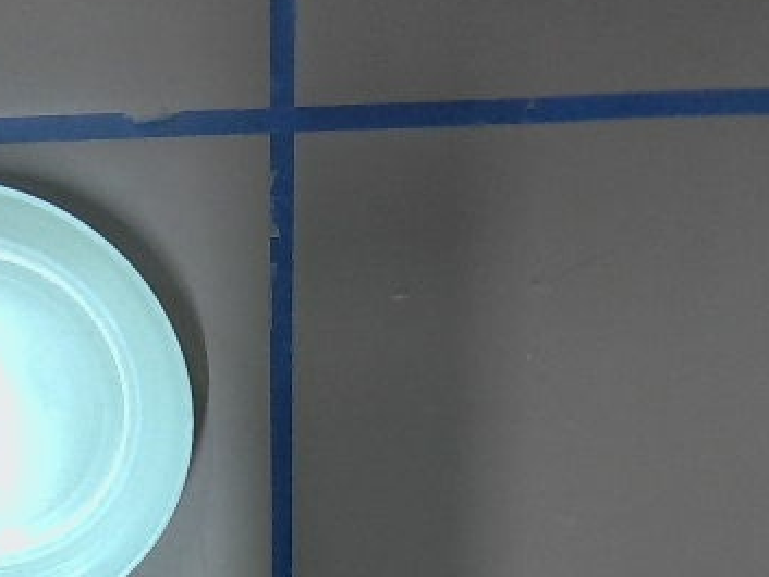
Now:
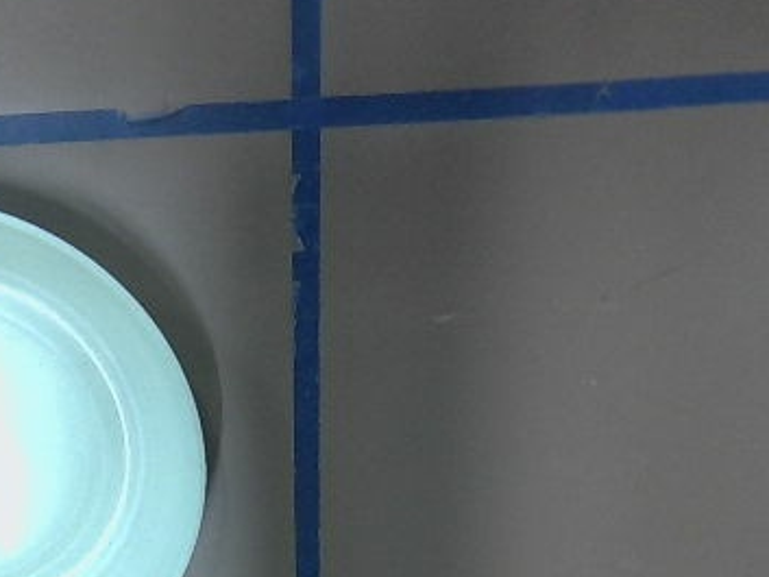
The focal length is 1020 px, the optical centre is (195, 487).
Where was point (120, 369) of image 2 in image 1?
[122, 334]
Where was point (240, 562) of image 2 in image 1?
[223, 513]
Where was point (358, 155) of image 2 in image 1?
[326, 156]
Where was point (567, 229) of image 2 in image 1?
[503, 222]
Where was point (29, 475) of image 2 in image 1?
[40, 429]
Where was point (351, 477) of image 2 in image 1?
[321, 437]
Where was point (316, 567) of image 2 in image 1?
[290, 518]
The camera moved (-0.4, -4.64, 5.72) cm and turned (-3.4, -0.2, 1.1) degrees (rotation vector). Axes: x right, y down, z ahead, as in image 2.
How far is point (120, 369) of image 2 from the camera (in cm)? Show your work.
Same point in image 1: (122, 334)
Lens distortion: small
Without the rotation = (122, 334) rotated by (3.4, 0.2, -1.1) degrees = (121, 273)
Disparity in y = 273 − 369 = -96 px
Pixels from centre = 273 − 487 = -214 px
Depth = (focal length × move down − pixels from centre × move ahead) / disparity = (1020 × (-4.64) − (-214) × 5.72) / (-96) = (-4732.8 − (-1224.08)) / (-96) = -3508.72 / (-96) = 36.5 cm
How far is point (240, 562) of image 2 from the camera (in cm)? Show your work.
Same point in image 1: (223, 513)
Lens distortion: small
Without the rotation = (223, 513) rotated by (3.4, 0.2, -1.1) degrees = (226, 452)
Disparity in y = 452 − 562 = -110 px
Pixels from centre = 452 − 487 = -35 px
Depth = (focal length × move down − pixels from centre × move ahead) / disparity = (1020 × (-4.64) − (-35) × 5.72) / (-110) = (-4732.8 − (-200.2)) / (-110) = -4532.6 / (-110) = 41.2 cm
